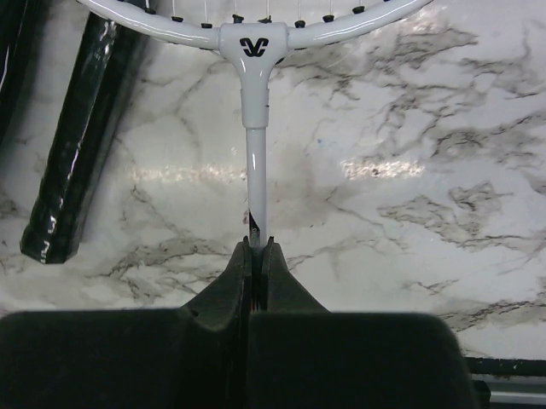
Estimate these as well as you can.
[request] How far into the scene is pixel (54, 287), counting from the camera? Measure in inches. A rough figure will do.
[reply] ~9 inches
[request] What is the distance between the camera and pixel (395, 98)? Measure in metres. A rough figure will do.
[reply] ~0.18 metres
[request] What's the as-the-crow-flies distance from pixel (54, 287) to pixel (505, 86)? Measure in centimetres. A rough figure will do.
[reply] ~31 centimetres
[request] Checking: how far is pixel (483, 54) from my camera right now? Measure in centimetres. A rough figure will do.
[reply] ~17 centimetres
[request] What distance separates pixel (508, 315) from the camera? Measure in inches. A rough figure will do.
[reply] ~9 inches
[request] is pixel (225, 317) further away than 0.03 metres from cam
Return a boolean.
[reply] true
